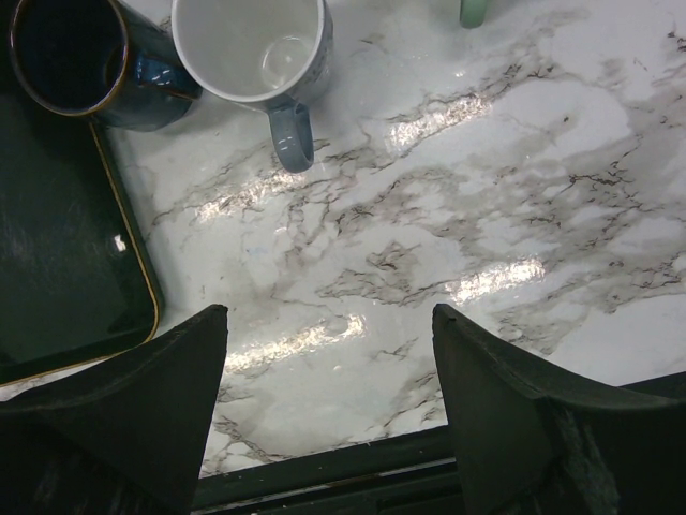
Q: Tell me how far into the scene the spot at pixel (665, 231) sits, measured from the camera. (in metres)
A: 0.253 metres.
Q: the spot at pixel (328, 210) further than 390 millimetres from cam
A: No.
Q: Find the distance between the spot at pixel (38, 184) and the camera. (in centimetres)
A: 30.0 centimetres.
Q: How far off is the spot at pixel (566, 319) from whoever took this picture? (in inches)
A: 10.6 inches.
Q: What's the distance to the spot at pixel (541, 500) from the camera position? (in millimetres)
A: 71 millimetres.
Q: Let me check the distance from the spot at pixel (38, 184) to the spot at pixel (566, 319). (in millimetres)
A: 378 millimetres.
